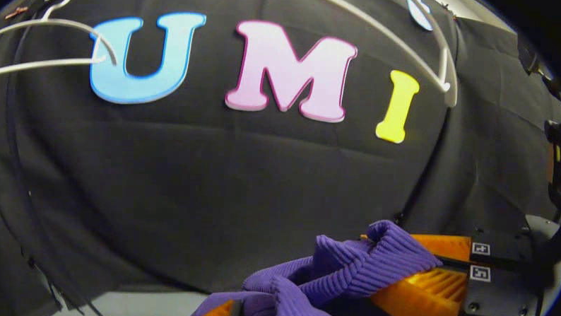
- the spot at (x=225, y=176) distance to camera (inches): 22.4
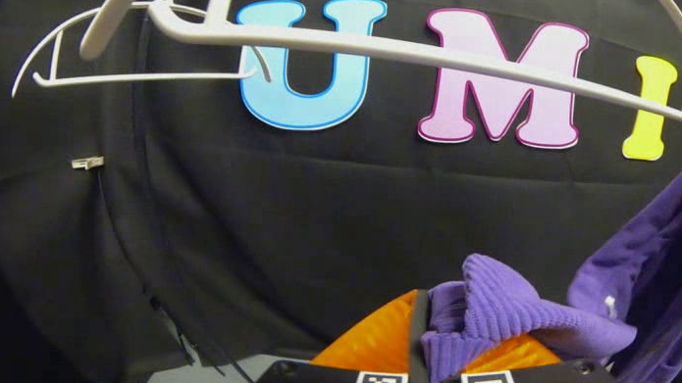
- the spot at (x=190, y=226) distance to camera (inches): 30.4
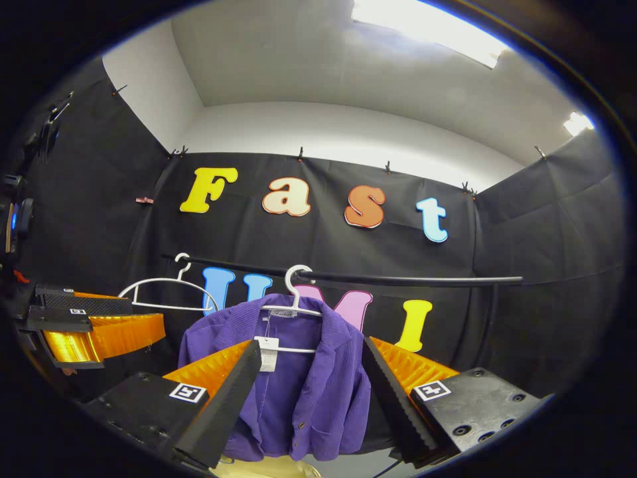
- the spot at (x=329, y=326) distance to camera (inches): 14.3
